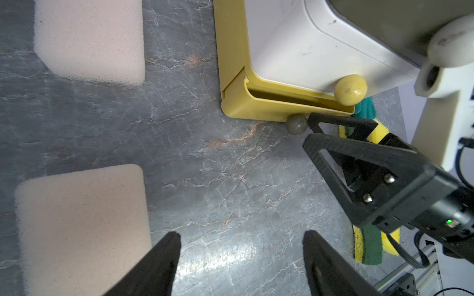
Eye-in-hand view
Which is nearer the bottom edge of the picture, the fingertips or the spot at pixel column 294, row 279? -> the spot at pixel column 294, row 279
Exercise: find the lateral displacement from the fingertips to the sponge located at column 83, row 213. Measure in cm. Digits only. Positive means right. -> -12
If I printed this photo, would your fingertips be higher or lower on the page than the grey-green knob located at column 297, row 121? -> lower
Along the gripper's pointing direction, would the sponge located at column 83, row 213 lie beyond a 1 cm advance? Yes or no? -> yes
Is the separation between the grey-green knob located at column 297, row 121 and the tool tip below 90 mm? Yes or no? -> no
